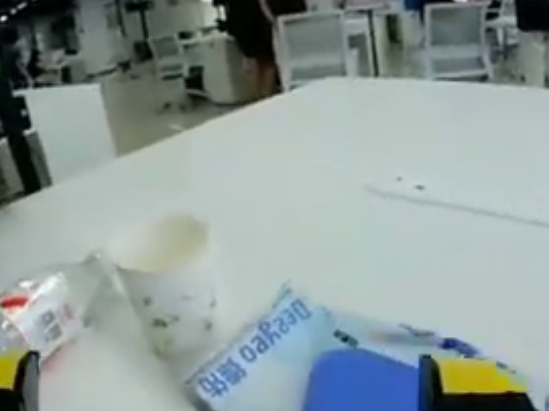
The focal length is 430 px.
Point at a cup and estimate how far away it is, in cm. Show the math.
Location: (173, 243)
Edges: (152, 223), (197, 350)
Size in pixels = √((197 − 152)² + (350 − 223)²) = 135 px
True size ≈ 9.3 cm
Depth = focal length × true size / size in pixels = 430 × 9.3 / 135 = 29.6 cm
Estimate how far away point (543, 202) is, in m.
0.35
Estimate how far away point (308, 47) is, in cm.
283.1
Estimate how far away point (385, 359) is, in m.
0.23
